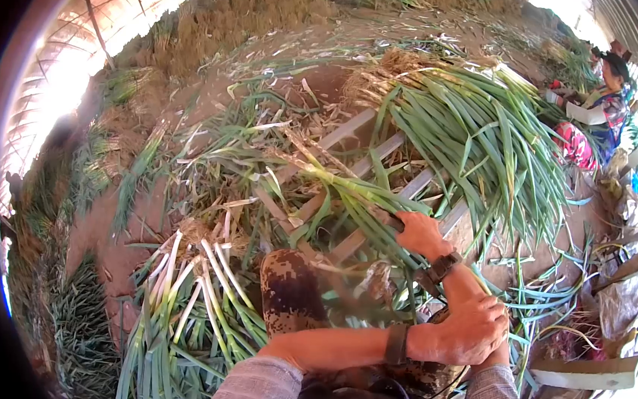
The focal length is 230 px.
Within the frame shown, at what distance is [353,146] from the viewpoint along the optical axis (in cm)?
121.0

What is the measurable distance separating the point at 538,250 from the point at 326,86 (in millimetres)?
1655

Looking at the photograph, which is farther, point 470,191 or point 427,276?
point 470,191

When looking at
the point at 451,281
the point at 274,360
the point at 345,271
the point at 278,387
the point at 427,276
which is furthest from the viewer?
the point at 345,271

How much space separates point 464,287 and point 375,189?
1.264ft

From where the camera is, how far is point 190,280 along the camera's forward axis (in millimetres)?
765

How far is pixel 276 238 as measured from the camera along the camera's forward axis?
100.4 cm

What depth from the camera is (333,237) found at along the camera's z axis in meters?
0.92

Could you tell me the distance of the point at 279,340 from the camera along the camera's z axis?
0.30 metres

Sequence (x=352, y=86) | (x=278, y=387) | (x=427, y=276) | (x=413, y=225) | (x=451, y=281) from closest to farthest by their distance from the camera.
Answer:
(x=278, y=387), (x=451, y=281), (x=427, y=276), (x=413, y=225), (x=352, y=86)

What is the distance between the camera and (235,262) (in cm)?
98.0

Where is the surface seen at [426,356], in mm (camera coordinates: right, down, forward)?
(133, 203, 223)

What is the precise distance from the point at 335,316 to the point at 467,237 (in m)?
0.69

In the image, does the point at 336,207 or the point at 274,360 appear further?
the point at 336,207

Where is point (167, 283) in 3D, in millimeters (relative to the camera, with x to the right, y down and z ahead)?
(-589, 298, 696)

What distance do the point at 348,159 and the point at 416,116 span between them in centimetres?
47.0

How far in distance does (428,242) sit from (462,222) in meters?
0.69

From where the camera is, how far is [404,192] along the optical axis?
67.1 cm

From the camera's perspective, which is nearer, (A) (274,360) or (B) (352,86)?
(A) (274,360)

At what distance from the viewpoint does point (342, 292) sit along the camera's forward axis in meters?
0.58

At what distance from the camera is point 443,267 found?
1.169 ft

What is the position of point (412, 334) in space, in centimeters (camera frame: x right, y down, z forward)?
(12.3, 18.5, 25.8)

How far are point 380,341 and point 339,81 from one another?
5.348ft
